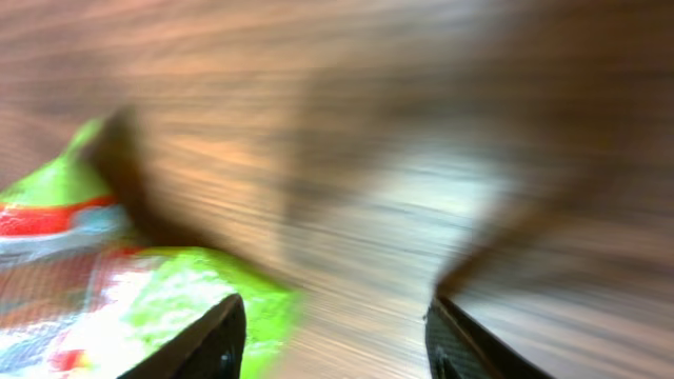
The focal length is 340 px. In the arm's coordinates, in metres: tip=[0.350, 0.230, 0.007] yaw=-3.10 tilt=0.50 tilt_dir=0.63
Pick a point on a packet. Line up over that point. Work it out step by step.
Packet: pixel (105, 284)
Spot straight below the gripper: (354, 270)
Offset right in the image ≈ -0.077 m
Offset up in the image ≈ -0.011 m
Image right, in the arm's axes = (cos(yaw), sin(yaw)) = (cos(-3.10), sin(-3.10)) = (-0.999, -0.042)
Image up, in the arm's axes = (-sin(yaw), cos(yaw)) = (0.042, -0.999)
Move = offset right · image right + offset up · image up = -0.077 · (-0.999, -0.042) + (-0.011) · (0.042, -0.999) = (0.076, 0.014) m
Goal = tip + move = (0.350, 0.230) + (0.076, 0.014) = (0.426, 0.244) m
Length of the move = √(0.076² + 0.014²) = 0.077 m
Lined up before moving (within 0.02 m)? 0.077 ≥ 0.02, so no
